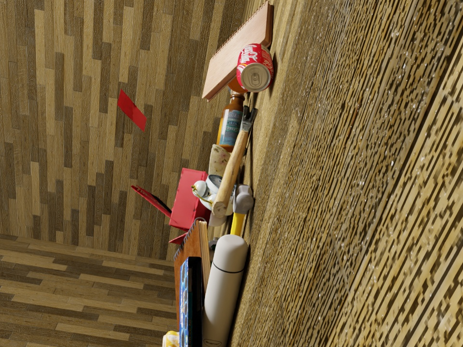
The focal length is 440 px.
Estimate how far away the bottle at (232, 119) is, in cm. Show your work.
Edge pixels: (238, 92), (225, 149)
Physical size: about 14.8 cm
Size in the image = sqrt((238 - 225)^2 + (149 - 92)^2) = 58 px
Depth = focal length * physical size / size in the image = 440 * 14.8 / 58 = 112.3 cm
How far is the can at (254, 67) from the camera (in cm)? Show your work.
Edge pixels: (254, 43), (254, 92)
Physical size: about 8.7 cm
Size in the image = 92 - 43 = 49 px
Depth = focal length * physical size / size in the image = 440 * 8.7 / 49 = 78.1 cm
